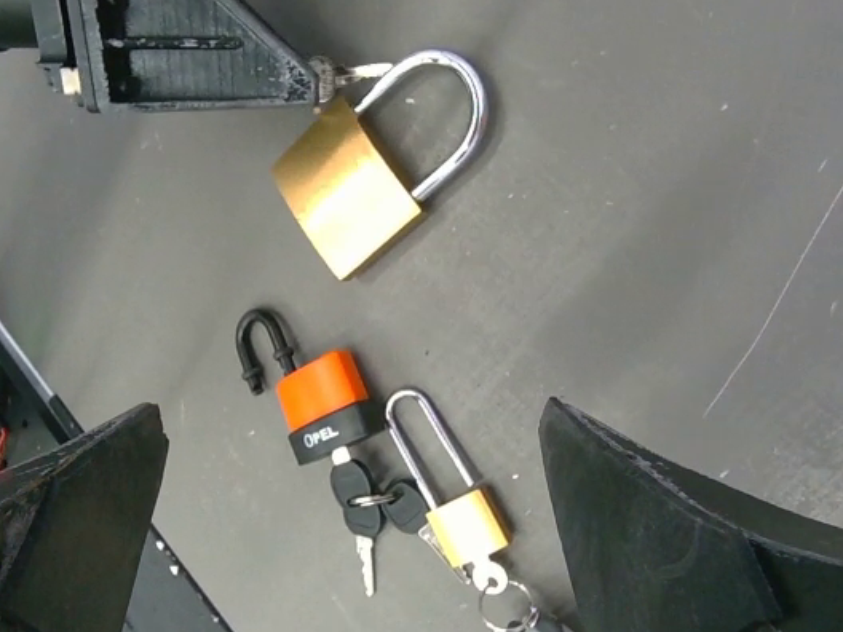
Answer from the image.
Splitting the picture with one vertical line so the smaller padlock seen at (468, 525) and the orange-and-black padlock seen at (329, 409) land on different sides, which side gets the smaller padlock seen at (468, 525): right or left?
right

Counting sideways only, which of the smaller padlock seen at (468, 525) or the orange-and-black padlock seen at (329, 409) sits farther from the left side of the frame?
the smaller padlock

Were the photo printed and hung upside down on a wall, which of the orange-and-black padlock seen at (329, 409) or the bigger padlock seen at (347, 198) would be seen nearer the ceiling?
the orange-and-black padlock

